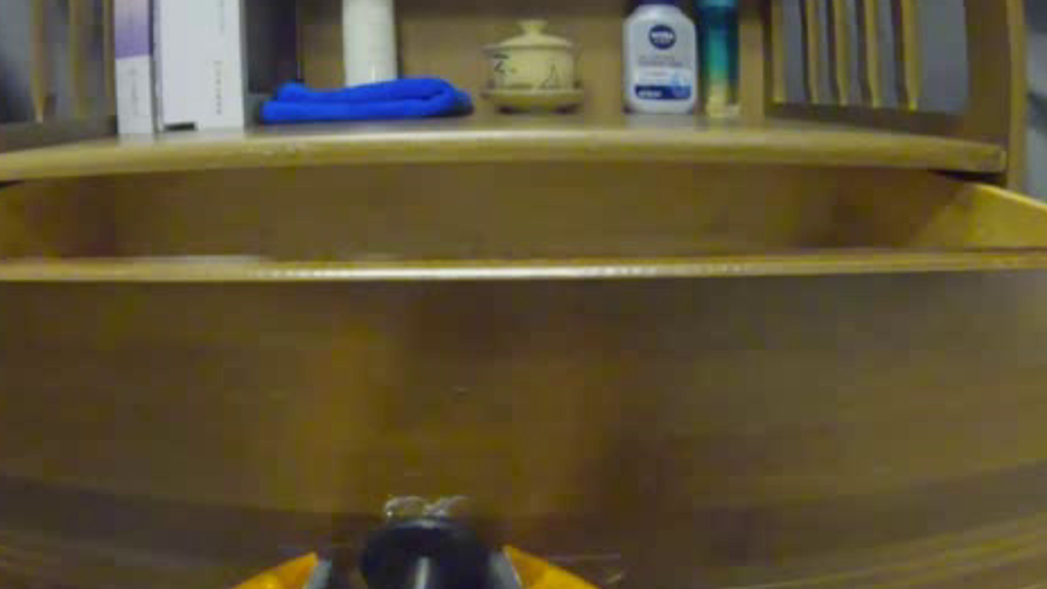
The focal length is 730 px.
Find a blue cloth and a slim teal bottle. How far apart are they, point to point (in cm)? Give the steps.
Blue cloth: pixel (364, 102), depth ~ 48.3 cm
Slim teal bottle: pixel (716, 44), depth ~ 55.5 cm
Gap across the image ~ 30.3 cm
Depth gap = 55.5 - 48.3 = 7.2 cm
Distance = sqrt(gap across the image**2 + depth gap**2) = sqrt(30.3**2 + 7.2**2) = 31.1 cm
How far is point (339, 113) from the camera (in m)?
0.479
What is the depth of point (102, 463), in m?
0.151
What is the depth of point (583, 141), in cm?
27.8
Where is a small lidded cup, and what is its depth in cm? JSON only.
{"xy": [531, 66], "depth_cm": 52.6}
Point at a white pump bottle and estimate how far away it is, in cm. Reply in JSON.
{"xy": [368, 5], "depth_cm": 55.5}
